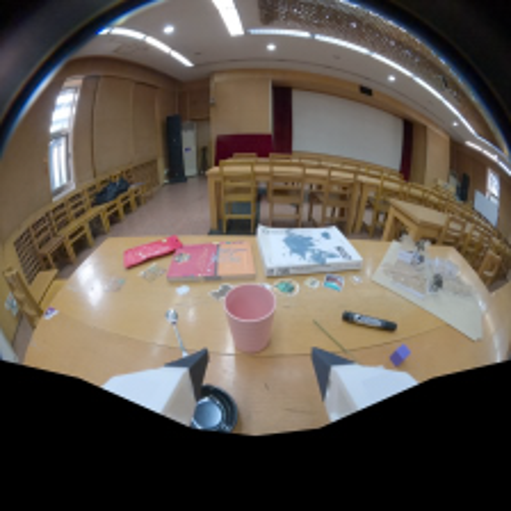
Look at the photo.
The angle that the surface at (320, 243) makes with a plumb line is 89 deg.
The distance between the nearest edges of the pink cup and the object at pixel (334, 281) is 193 millimetres.
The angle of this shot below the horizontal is 33 deg.
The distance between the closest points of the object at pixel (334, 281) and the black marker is 94 millimetres.
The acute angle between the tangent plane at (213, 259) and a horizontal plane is 1 deg.
